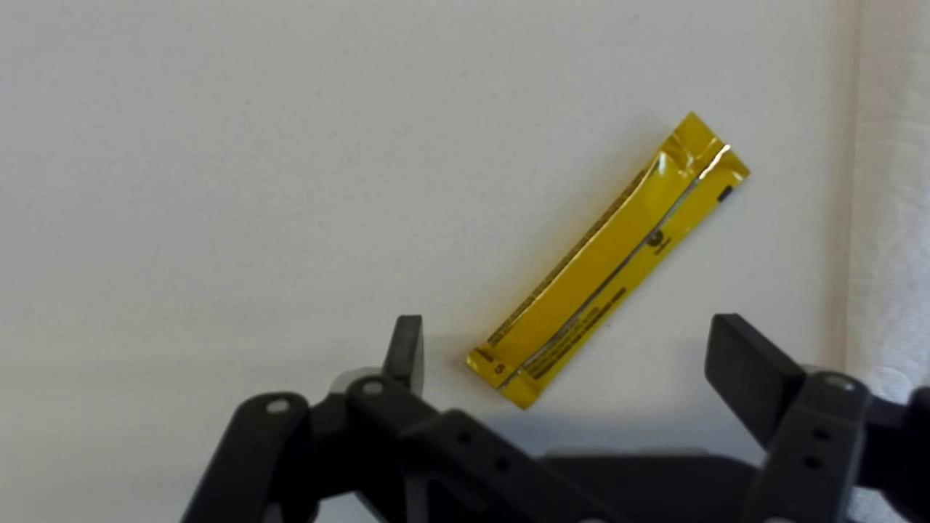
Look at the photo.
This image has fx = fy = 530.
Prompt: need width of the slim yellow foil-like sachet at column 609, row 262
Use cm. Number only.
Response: 2.4

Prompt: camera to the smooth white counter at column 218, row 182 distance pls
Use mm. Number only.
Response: 162

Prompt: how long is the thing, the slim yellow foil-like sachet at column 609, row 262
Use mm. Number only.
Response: 108

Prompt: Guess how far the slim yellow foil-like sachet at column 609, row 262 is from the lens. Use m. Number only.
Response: 0.170

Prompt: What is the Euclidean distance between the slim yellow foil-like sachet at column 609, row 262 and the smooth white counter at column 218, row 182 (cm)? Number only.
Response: 12.4

